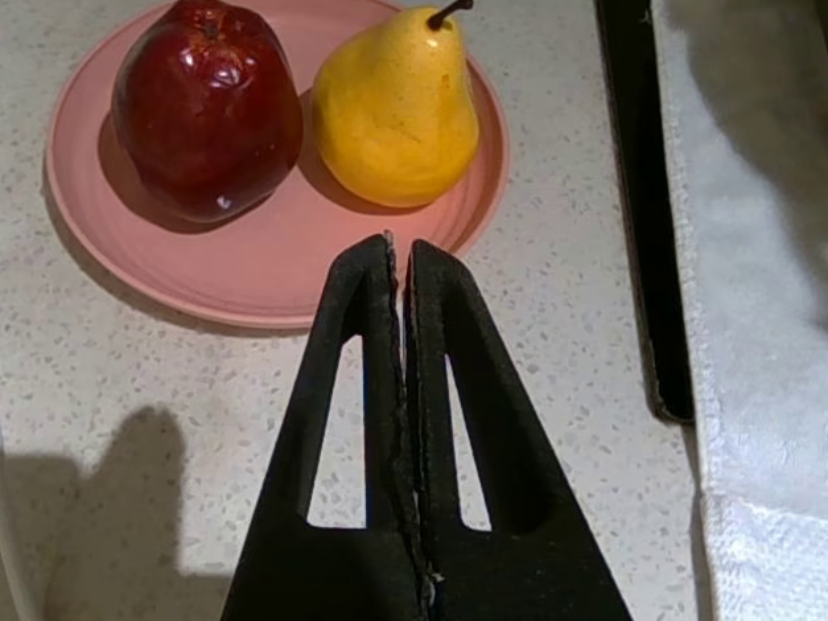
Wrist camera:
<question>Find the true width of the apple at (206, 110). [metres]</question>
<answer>0.069</answer>
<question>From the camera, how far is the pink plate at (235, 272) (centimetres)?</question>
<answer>34.0</answer>
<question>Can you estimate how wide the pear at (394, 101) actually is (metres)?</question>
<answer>0.062</answer>
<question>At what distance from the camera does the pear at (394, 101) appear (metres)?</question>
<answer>0.321</answer>
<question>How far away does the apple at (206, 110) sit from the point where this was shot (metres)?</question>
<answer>0.308</answer>
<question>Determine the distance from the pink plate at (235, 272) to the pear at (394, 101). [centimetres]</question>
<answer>9.0</answer>
